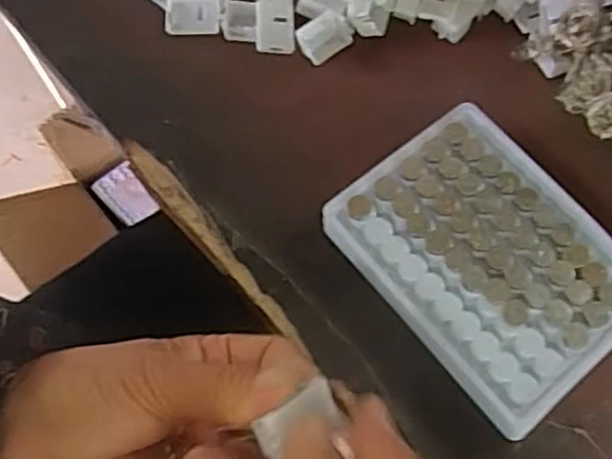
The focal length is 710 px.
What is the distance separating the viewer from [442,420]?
30.8cm

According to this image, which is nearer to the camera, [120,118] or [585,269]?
[585,269]

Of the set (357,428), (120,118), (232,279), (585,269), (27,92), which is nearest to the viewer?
(357,428)

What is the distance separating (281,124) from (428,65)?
87mm

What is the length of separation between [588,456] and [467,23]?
23.2 centimetres

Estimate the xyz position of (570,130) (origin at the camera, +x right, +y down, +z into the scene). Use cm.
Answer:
(14.0, -5.2, 36.0)

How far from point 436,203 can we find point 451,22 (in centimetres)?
11.3

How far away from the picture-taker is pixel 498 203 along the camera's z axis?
1.056ft

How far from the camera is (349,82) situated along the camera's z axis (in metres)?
0.378

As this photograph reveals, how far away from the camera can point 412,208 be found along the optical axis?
324 mm

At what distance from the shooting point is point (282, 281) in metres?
0.331

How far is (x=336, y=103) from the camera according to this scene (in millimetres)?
373

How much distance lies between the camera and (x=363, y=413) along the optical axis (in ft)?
0.776

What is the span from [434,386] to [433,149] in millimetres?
110

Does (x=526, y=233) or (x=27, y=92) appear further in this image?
(x=27, y=92)

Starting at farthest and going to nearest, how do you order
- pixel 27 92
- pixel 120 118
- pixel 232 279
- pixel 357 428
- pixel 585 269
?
pixel 27 92, pixel 120 118, pixel 232 279, pixel 585 269, pixel 357 428

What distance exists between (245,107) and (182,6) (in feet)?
0.221

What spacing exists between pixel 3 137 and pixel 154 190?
36.29 inches

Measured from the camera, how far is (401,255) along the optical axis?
31.6 cm

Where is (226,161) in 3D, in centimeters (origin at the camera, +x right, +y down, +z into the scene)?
(-4.0, -3.5, 36.6)

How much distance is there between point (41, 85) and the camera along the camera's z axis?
4.033ft

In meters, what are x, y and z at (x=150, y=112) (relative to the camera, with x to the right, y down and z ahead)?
(-0.079, -0.060, 0.375)

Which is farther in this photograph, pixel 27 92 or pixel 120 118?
pixel 27 92
